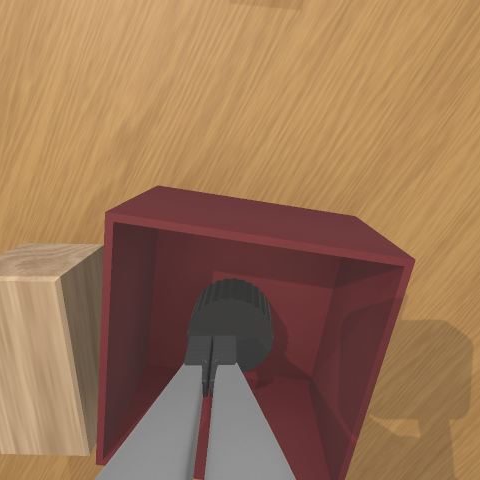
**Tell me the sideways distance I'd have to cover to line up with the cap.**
My estimate is 0.4 inches right.

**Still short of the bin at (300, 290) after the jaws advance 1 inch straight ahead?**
Yes

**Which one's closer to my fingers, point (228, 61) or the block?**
The closer one is the block.

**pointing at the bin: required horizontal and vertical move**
1.7 inches right and 0.1 inches up to line up with the bin.

